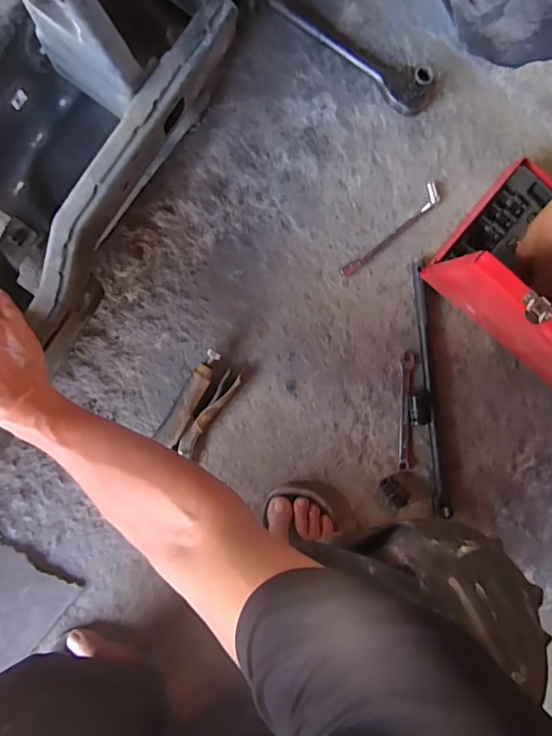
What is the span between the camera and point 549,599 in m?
0.717

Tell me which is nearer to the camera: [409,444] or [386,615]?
[386,615]

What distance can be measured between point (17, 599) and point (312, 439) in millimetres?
431

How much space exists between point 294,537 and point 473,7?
1.914ft

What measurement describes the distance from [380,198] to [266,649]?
1.847 ft

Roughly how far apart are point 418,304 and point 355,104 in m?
0.276

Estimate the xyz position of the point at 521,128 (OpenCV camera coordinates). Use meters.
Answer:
(0.332, -0.323, 0.673)

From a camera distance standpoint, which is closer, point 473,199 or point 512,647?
point 512,647

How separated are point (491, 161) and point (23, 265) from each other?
0.620m

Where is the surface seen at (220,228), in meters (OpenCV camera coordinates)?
(-0.073, -0.183, 0.649)

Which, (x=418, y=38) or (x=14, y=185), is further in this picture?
(x=418, y=38)

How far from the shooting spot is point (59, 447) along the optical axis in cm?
43.2

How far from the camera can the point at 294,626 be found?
0.891ft

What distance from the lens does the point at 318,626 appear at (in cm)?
26.3

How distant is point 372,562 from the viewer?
1.011ft

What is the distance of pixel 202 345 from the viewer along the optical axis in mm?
647

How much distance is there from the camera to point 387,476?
0.671 m

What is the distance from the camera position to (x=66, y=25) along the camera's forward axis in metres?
0.431

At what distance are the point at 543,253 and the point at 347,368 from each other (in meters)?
0.265

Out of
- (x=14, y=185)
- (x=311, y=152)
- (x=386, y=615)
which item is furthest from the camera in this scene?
(x=311, y=152)

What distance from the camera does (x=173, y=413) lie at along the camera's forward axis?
622mm

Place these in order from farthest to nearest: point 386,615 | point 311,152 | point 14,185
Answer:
point 311,152
point 14,185
point 386,615

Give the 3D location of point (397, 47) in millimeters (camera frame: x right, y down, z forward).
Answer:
(161, -423, 660)
